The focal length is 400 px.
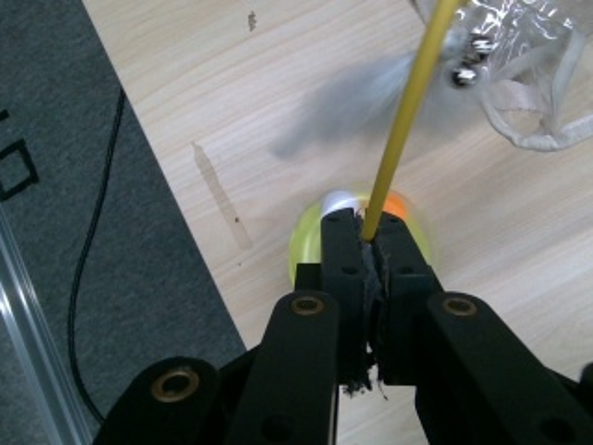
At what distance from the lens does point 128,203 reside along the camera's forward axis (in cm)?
98.4

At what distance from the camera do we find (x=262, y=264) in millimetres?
294

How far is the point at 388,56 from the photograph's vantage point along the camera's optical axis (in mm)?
291

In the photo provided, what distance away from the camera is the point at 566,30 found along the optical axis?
268 mm

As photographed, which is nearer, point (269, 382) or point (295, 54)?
point (269, 382)

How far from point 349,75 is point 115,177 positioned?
0.843m

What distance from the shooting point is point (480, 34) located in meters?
0.277

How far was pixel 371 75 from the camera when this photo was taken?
0.292m

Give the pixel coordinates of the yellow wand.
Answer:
[406, 130]

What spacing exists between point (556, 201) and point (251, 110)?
0.228m

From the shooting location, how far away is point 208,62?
12.24 inches

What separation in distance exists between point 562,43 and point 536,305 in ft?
0.591

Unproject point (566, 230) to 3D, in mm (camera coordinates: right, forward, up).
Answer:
(186, 264, -6)

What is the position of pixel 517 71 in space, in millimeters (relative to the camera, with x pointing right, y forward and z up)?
(155, 269, 106)

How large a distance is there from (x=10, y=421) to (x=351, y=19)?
1.165 m

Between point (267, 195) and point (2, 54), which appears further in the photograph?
point (2, 54)

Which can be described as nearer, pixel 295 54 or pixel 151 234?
pixel 295 54

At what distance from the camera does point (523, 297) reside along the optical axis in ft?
0.870
